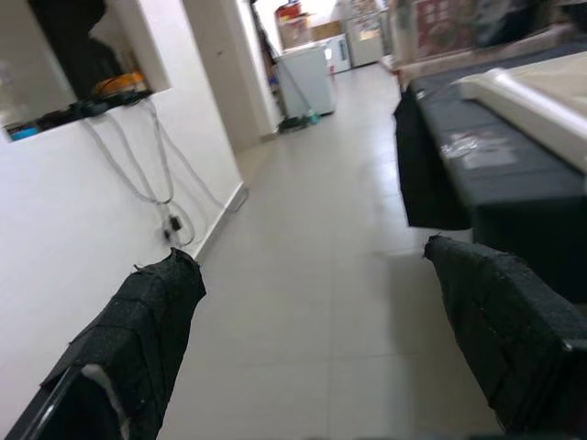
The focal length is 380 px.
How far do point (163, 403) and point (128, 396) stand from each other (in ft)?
0.063

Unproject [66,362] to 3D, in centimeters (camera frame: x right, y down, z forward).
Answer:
(-3.9, 2.4, 6.2)

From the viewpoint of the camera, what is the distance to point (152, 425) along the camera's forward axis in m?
0.081

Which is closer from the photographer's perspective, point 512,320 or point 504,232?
point 512,320

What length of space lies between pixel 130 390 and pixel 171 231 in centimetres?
159.4

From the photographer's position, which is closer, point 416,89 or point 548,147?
point 548,147

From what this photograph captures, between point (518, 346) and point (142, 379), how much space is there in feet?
0.232

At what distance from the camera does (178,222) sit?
5.340ft

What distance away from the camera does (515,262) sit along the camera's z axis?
0.077 metres

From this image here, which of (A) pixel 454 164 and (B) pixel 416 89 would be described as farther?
(B) pixel 416 89

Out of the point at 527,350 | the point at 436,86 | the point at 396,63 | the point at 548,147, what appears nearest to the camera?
the point at 527,350

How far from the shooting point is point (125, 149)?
4.492 ft

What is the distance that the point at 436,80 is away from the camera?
913 millimetres

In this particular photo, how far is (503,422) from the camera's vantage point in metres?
0.073

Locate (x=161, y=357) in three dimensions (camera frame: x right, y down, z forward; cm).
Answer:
(-2.9, 3.0, 8.0)

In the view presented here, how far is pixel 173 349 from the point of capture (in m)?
0.090

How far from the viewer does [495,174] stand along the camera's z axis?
0.401 metres

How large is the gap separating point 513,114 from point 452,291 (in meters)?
0.563

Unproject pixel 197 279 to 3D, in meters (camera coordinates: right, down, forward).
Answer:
(-0.030, 0.019, 0.114)

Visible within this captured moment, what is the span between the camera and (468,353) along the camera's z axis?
86 mm

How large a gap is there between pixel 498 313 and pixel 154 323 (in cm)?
6.8

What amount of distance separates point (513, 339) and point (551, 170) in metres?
0.389

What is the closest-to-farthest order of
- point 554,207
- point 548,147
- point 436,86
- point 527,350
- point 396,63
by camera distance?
1. point 527,350
2. point 554,207
3. point 548,147
4. point 436,86
5. point 396,63
